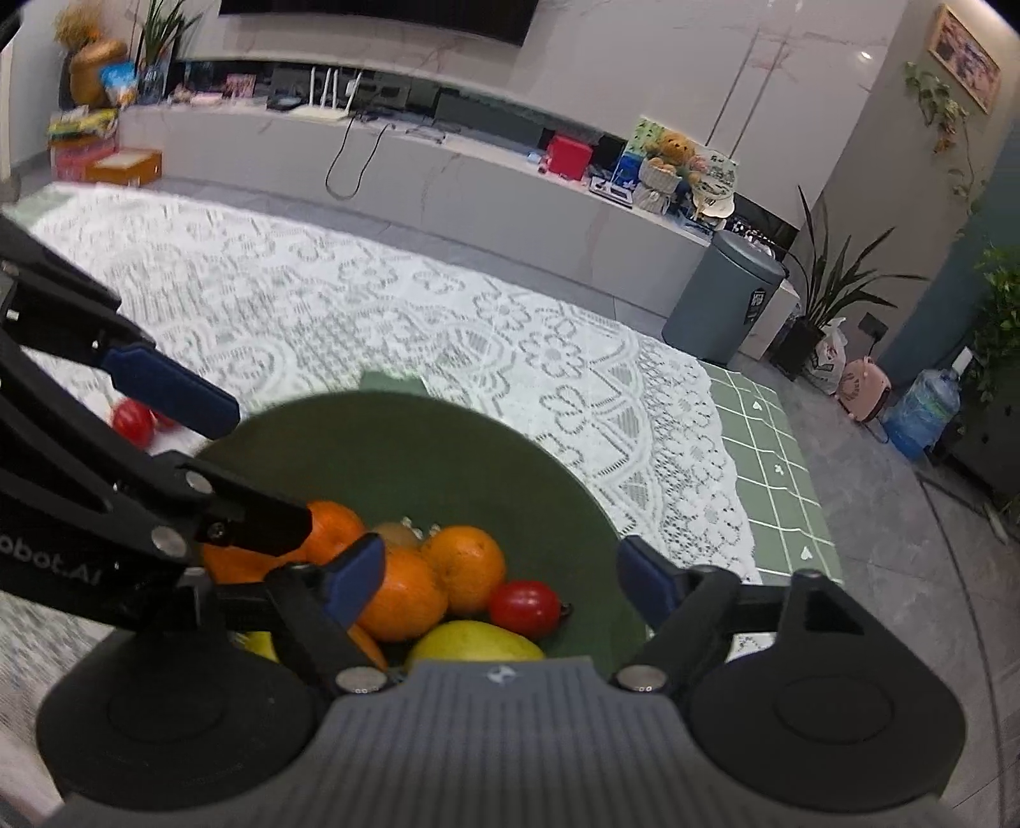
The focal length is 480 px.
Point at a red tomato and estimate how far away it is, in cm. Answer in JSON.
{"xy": [524, 606], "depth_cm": 20.0}
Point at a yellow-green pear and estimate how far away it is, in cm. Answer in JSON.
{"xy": [475, 641], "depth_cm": 17.1}
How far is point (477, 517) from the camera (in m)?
0.239
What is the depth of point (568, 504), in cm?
21.4
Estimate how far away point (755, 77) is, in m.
1.117
